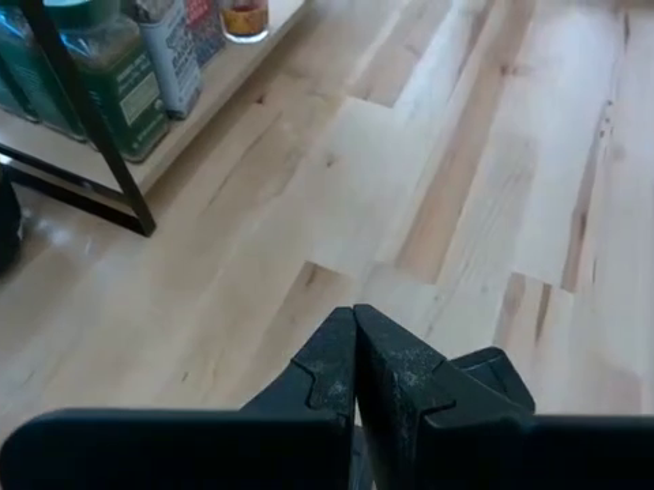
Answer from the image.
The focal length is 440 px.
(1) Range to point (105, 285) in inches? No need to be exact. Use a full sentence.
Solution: Relative to the camera, point (105, 285) sits at a depth of 12 in.
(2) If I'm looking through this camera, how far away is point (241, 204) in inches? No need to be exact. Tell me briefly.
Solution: The camera is separated from point (241, 204) by 13 in.
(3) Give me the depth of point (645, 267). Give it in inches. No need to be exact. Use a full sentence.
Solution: The estimated depth of point (645, 267) from the camera is 13 in.
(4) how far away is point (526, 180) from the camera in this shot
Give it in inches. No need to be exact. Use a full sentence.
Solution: The distance between the camera and point (526, 180) comes out to 14 in.
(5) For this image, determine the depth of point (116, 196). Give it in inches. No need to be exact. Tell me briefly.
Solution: The depth at point (116, 196) is 11 in.
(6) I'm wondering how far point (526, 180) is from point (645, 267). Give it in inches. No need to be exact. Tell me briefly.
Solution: The distance separating point (645, 267) and point (526, 180) is roughly 4 in.
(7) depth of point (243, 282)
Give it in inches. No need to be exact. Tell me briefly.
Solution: The depth at point (243, 282) is 12 in.
